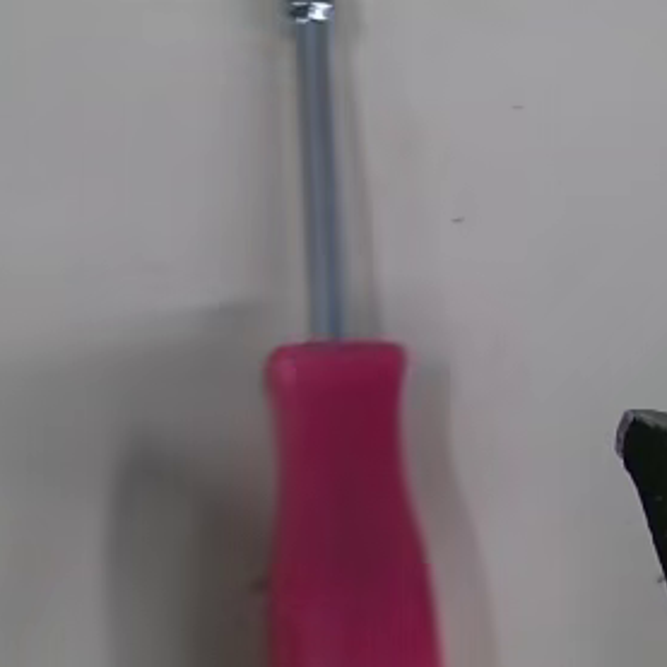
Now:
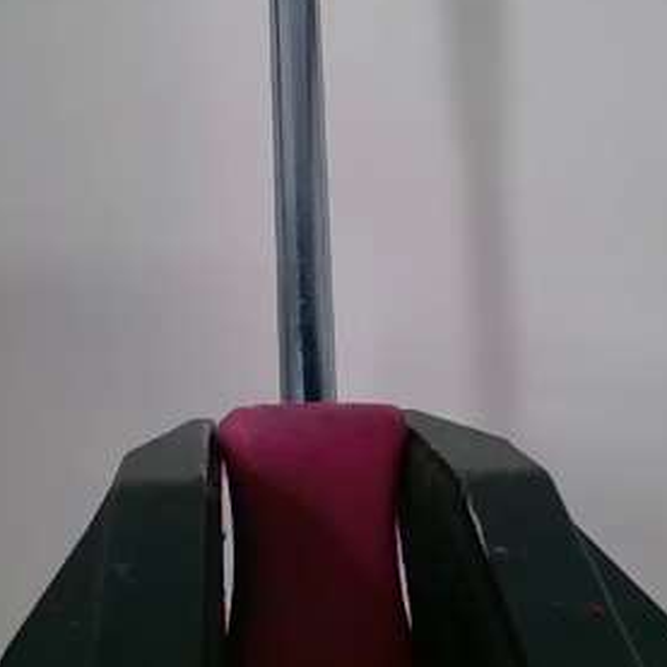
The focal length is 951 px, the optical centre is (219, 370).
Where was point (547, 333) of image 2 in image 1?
[212, 294]
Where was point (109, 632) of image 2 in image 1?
on the gripper
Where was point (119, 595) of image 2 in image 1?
on the gripper
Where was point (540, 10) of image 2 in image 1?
out of view
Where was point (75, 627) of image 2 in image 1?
on the gripper
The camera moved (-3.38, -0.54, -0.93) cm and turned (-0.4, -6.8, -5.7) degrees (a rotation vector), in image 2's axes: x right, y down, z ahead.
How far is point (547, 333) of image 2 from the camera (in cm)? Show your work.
Match in image 1: (212, 294)
Lens distortion: small
Corrected for the turn = (212, 294) rotated by (0.4, 6.8, 5.7) degrees = (333, 292)
Disparity in x = 333 - 547 = -214 px
Pixels from centre = 333 - 219 = 114 px
Depth = (focal length * move right - pixels from centre * move ahead) / disparity = (951 * (-3.38) - 114 * (-0.93)) / (-214) = (-3214.38 - (-106.02)) / (-214) = -3108.36 / (-214) = 14.5 cm
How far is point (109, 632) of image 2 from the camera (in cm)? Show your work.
Match in image 1: it moves with the camera, so can't triangulate
Depth ~ 6.3 cm
